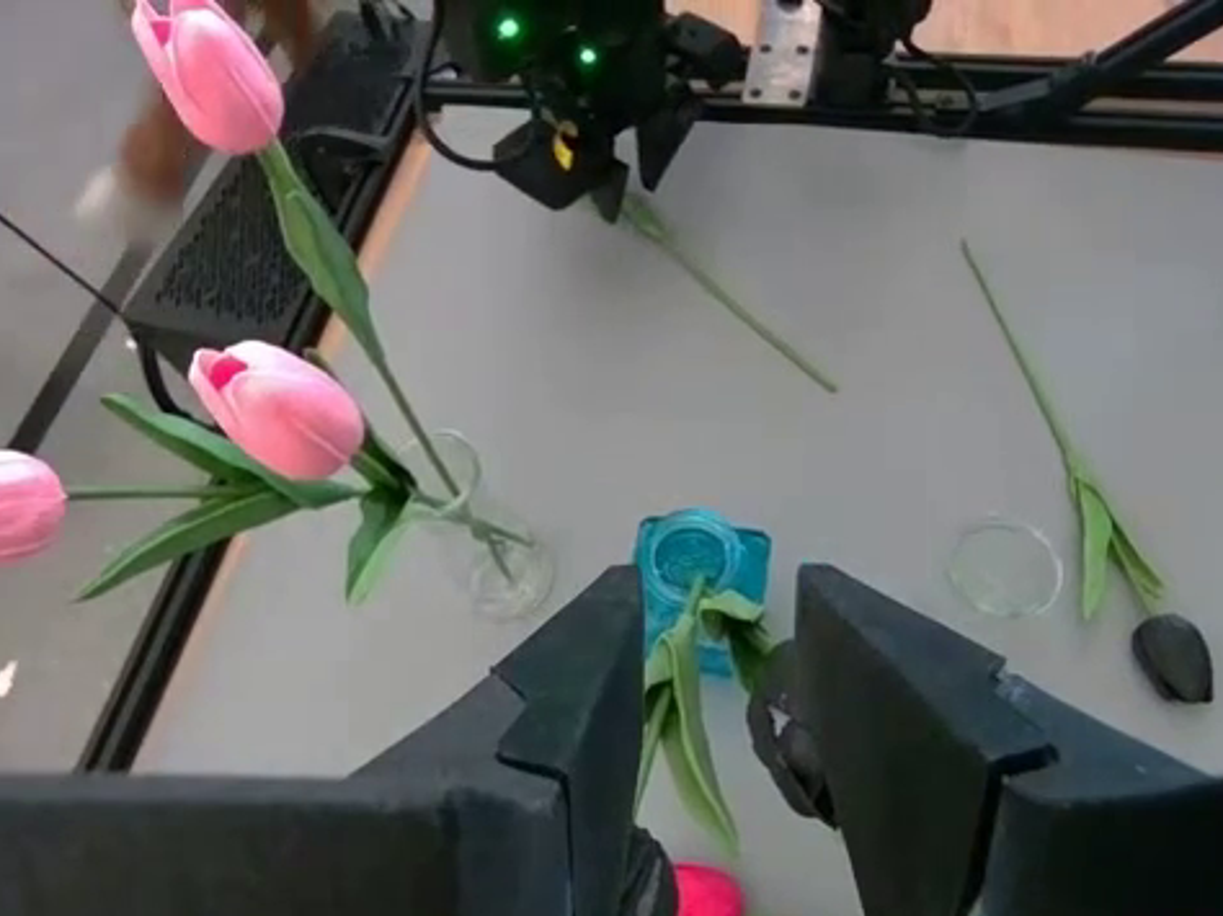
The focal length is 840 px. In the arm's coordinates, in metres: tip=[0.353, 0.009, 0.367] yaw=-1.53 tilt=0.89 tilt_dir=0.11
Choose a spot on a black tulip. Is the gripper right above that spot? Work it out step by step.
Black tulip: pixel (1167, 643)
Spot straight below the gripper: (724, 878)
Offset right in the image ≈ 0.237 m
Offset up in the image ≈ 0.108 m
Image right, in the arm's axes = (cos(yaw), sin(yaw)) = (cos(-1.53), sin(-1.53)) = (0.041, -0.999)
Image up, in the arm's axes = (-sin(yaw), cos(yaw)) = (0.999, 0.041)
Move = offset right × image right + offset up × image up = 0.237 × (0.041, -0.999) + 0.108 × (0.999, 0.041) = (0.118, -0.232) m
Target = tip + move = (0.353, 0.009) + (0.118, -0.232) = (0.471, -0.223) m
Distance to move = √(0.118² + (-0.232)²) = 0.260 m
Lined up (within 0.02 m)? 0.260 ≥ 0.02, so no
